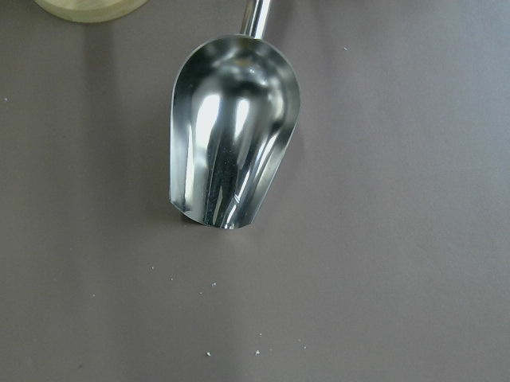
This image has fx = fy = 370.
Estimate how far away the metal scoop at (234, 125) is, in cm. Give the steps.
Actual span ≈ 14.6 cm
Opposite edges: (232, 228), (236, 34)
Span in pixels = sqrt((236 - 232)^2 + (228 - 34)^2) = 194 px
Depth = focal length * actual span / span in pixels = 370 * 14.6 / 194 = 27.8 cm
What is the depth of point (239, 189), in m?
0.286
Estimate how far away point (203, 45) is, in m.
0.270
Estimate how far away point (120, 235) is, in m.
0.310
